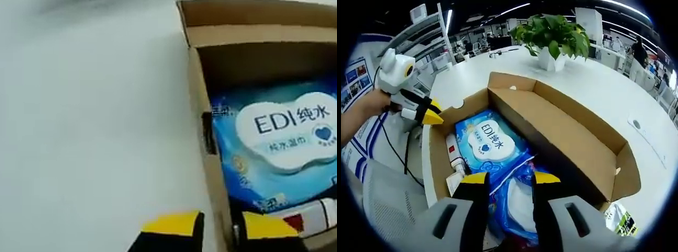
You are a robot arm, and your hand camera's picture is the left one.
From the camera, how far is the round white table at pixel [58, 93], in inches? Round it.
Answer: That's 12 in.
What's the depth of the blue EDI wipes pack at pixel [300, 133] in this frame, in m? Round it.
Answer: Maybe 0.17 m.
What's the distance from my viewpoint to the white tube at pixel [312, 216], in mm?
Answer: Close to 144 mm.
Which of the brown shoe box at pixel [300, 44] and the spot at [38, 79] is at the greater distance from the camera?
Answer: It would be the spot at [38, 79].
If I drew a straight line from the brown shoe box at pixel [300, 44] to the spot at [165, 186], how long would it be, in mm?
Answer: Best guess: 176 mm.
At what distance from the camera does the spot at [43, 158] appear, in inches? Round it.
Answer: I'd say 10 in.
